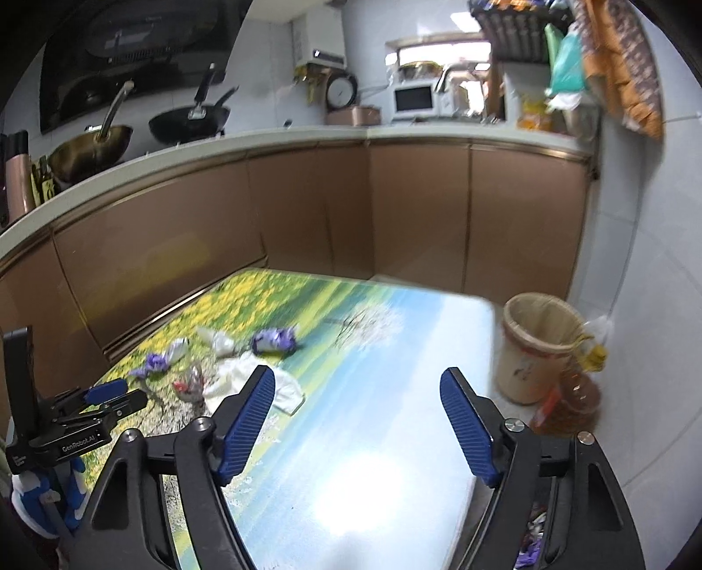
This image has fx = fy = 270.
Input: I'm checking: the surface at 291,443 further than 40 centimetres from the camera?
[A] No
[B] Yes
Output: A
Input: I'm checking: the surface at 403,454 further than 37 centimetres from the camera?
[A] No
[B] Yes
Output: A
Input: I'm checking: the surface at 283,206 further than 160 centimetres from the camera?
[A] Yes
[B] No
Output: B
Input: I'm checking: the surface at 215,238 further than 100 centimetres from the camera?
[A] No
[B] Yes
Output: A
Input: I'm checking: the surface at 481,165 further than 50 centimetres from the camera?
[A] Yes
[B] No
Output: A
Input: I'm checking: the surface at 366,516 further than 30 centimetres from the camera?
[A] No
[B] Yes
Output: A
